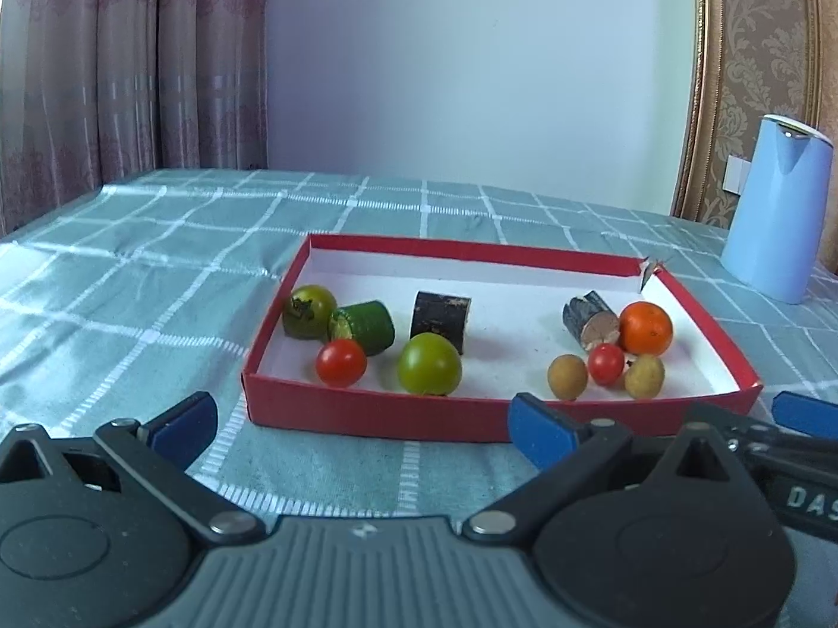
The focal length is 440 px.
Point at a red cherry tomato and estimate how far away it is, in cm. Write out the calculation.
Pixel: (341, 361)
Opposite edges: (324, 346), (358, 380)
Span in pixels = sqrt((358 - 324)^2 + (380 - 346)^2) = 48 px
Real span: about 2.6 cm
Depth = focal length * real span / span in pixels = 440 * 2.6 / 48 = 23.8 cm
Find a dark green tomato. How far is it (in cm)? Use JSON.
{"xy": [308, 309], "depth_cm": 26.9}
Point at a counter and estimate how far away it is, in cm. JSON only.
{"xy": [79, 316], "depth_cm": 28.9}
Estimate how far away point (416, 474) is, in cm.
19.5
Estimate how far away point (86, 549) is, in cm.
4.6
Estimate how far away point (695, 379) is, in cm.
25.2
